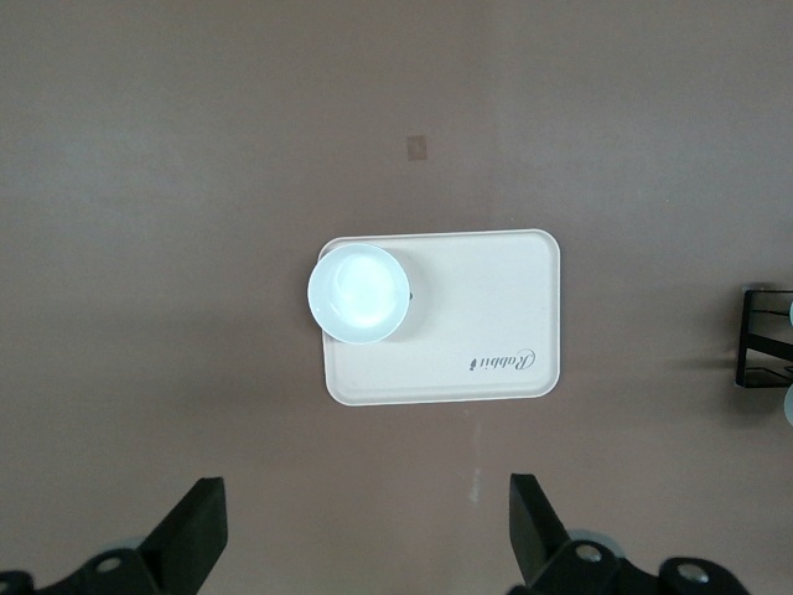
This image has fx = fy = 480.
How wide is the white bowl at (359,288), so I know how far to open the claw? 120 mm.
